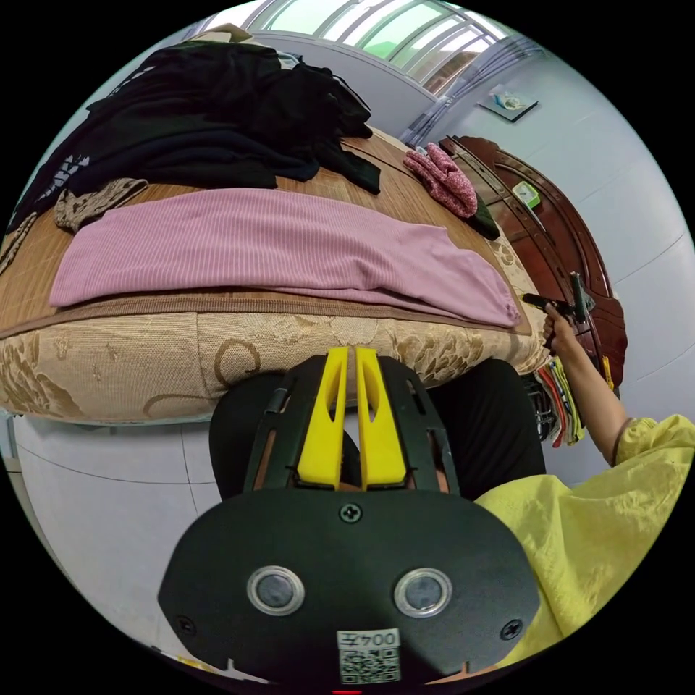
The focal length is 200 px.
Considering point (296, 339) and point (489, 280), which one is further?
point (489, 280)

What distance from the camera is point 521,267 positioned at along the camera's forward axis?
1092 mm

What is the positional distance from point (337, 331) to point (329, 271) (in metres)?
0.10

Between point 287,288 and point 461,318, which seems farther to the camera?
point 461,318

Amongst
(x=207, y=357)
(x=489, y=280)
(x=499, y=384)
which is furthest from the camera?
(x=489, y=280)

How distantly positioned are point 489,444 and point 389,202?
0.80m

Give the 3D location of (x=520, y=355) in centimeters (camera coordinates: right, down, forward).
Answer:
(85.0, 0.8, 80.3)

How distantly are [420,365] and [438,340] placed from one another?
7.2 centimetres

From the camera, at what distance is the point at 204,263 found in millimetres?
214

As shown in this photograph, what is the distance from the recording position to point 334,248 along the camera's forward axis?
31.5 cm

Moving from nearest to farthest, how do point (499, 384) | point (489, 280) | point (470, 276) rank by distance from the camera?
point (499, 384) < point (470, 276) < point (489, 280)

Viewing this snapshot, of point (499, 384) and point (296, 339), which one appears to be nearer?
point (296, 339)

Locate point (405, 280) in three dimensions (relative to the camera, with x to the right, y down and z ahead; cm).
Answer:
(10.8, -14.0, 37.0)

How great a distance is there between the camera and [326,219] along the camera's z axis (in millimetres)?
331

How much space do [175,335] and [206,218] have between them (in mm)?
183

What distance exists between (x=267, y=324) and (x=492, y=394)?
591 millimetres

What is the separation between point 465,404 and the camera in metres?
0.54

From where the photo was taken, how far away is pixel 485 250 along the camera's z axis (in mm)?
1032

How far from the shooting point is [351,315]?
32.7 cm

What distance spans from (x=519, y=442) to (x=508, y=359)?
49.4 centimetres

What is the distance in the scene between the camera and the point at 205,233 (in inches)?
8.69

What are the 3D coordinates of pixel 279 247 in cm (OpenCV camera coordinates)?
(-10.5, -15.9, 27.6)

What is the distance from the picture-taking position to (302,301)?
28.8 cm
